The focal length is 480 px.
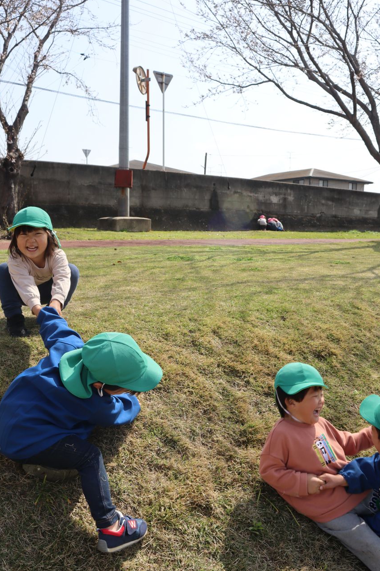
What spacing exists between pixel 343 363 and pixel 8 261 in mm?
2595

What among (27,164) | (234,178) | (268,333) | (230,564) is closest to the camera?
(230,564)

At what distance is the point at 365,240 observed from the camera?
1254 centimetres

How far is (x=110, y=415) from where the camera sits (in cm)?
243

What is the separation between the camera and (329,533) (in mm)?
2345

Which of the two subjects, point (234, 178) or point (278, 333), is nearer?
point (278, 333)

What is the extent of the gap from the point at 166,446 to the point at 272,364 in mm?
1127

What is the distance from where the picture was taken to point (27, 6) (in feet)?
37.6

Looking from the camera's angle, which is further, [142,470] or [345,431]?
[345,431]

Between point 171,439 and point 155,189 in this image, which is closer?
point 171,439

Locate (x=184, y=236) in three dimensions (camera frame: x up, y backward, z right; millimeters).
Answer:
(1196, -11788, -135)

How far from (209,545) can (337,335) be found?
7.43 feet

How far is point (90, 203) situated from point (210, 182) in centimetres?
407

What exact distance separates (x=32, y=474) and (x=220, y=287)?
2.95 metres

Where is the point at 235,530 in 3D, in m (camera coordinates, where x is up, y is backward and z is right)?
(-1.20, -2.31, 0.22)

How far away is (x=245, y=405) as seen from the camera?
3.04 metres

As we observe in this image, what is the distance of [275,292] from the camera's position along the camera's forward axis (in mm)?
4783

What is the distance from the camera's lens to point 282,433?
2.46 metres

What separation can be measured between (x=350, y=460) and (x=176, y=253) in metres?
4.98

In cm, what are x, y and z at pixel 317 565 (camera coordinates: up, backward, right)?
(-132, -222, 60)

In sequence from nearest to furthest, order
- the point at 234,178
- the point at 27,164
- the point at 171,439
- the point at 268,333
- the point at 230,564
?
the point at 230,564, the point at 171,439, the point at 268,333, the point at 27,164, the point at 234,178

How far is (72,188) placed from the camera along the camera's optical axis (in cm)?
1281

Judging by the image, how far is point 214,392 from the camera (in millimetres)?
3115
